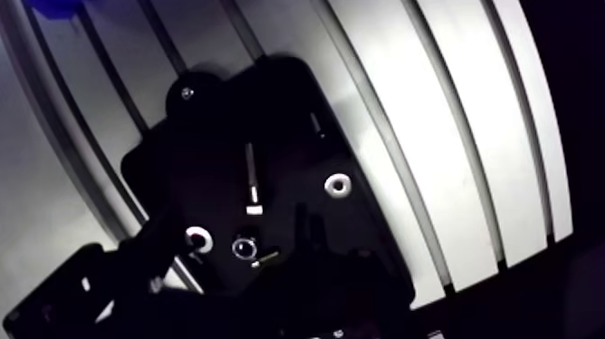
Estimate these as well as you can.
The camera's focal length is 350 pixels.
closer: the spot at pixel (40, 33) or the spot at pixel (581, 51) ... the spot at pixel (581, 51)
the spot at pixel (119, 130) range from camera ... 235mm
real distance the spot at pixel (581, 51) to the spot at pixel (148, 77) ... 313mm
estimated depth of the spot at pixel (414, 188) ... 236mm
farther one between the spot at pixel (196, 251) and the spot at pixel (148, 77) ... the spot at pixel (196, 251)
